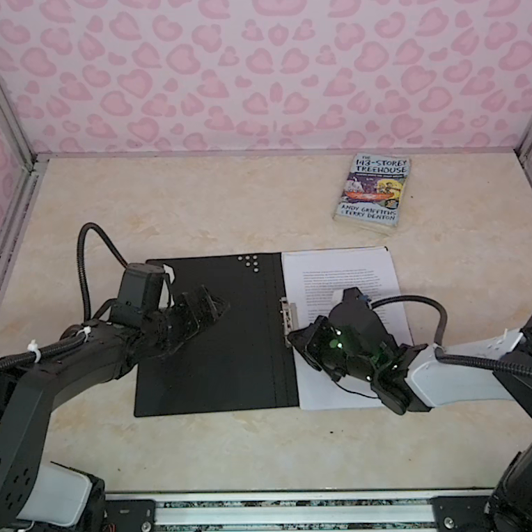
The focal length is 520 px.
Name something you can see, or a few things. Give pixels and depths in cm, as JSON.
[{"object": "blue and black file folder", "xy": [227, 365], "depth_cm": 90.6}, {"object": "colourful treehouse book", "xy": [373, 196], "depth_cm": 112.1}]
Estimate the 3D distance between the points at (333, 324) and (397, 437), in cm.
26.0
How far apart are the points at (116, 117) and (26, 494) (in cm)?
85.9
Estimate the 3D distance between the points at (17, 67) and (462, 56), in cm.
92.4
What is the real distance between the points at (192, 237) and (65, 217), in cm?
28.2
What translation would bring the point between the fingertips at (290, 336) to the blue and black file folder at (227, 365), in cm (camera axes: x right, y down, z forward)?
-11.1, 4.7, -1.1
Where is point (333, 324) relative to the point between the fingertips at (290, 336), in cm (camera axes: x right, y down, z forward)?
4.4, -6.7, -19.0
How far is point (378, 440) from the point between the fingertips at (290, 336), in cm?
21.3
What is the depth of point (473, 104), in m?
1.17
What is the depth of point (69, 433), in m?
0.84
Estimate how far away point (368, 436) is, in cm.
83.3
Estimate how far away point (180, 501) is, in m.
0.78
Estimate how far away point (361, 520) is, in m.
0.76
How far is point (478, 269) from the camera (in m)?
1.03
